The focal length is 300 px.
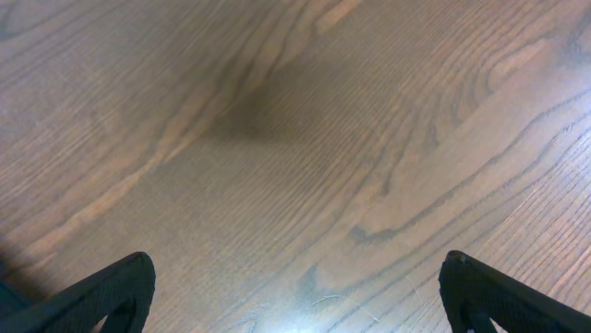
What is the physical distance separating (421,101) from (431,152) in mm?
58

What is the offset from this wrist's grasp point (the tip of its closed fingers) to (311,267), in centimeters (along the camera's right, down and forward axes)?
(1.9, 6.6, 19.9)

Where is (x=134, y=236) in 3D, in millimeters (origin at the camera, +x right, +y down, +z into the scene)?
(-161, 72, 304)

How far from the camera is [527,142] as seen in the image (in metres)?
0.316

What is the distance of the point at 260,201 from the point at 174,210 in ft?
0.293

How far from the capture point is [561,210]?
0.301m

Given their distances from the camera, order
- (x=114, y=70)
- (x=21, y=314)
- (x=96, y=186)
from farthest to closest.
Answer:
1. (x=114, y=70)
2. (x=96, y=186)
3. (x=21, y=314)

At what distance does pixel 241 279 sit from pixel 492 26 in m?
0.398

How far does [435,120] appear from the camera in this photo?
323 mm

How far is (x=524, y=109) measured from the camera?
0.324 metres

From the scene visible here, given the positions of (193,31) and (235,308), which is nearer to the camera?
(235,308)

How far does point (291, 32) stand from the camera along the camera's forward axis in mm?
350

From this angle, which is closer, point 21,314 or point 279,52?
point 21,314

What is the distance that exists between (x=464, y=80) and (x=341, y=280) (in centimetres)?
25.6

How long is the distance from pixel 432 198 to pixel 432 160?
0.040 metres

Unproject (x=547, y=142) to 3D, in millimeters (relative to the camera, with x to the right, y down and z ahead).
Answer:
(271, -24, 316)

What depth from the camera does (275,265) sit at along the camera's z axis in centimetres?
29.5

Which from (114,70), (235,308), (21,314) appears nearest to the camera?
(21,314)

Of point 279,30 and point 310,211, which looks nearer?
point 310,211

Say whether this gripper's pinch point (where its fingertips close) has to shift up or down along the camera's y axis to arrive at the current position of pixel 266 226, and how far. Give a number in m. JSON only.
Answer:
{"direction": "down", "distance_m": 0.027}

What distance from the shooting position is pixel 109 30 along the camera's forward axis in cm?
35.6

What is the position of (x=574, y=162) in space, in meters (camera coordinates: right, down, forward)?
(0.295, -0.003, 0.311)

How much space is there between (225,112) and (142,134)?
0.094m

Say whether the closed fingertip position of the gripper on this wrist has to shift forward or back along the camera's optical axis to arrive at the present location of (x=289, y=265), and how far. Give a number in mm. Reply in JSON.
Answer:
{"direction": "forward", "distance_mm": 200}

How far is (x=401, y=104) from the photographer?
0.329 meters

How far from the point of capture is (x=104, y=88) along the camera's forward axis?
1.115 feet

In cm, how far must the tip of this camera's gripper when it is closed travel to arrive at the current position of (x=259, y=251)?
21.2
